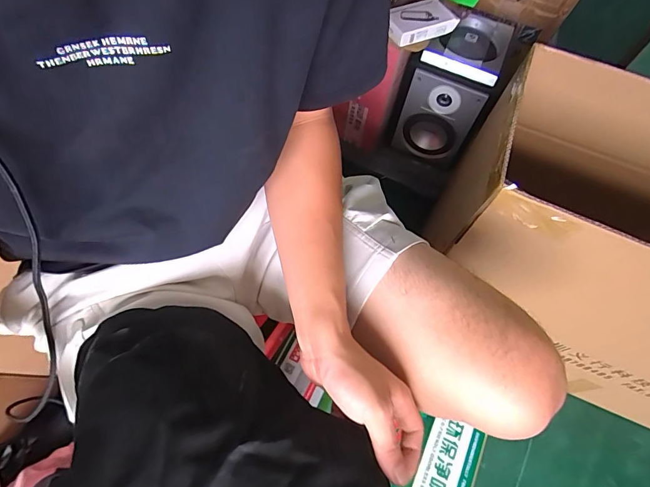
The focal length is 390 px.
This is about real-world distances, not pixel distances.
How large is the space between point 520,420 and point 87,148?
1.323ft

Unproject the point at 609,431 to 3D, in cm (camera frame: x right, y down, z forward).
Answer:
(60.5, 40.0, 82.5)

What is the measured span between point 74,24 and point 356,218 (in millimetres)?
290

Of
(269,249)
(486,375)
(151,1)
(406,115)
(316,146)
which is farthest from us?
(406,115)

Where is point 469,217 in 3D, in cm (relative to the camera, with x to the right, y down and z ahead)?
(19.6, -3.6, 52.0)

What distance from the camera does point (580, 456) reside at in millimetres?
802

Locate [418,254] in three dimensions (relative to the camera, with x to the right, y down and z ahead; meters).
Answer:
(0.098, 0.011, 0.401)

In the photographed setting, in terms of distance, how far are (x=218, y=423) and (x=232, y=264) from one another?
0.617 ft

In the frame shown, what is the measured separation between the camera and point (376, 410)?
12.58 inches

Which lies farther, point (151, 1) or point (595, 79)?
point (595, 79)

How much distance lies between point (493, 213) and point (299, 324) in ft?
0.952

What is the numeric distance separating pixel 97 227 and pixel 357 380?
26.7 cm

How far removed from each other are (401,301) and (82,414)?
293 millimetres

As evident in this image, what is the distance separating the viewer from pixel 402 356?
37.5 cm

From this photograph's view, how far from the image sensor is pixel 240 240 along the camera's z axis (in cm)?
44.7

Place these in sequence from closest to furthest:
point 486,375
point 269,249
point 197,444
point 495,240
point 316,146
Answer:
1. point 197,444
2. point 486,375
3. point 316,146
4. point 269,249
5. point 495,240

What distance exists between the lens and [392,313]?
0.381m

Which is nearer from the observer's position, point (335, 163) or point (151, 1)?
point (151, 1)

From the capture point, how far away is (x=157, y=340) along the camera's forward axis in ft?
1.145

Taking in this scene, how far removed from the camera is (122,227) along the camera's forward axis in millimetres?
359

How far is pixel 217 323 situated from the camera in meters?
0.393

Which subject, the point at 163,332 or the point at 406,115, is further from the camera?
the point at 406,115

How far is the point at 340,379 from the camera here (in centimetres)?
33.1
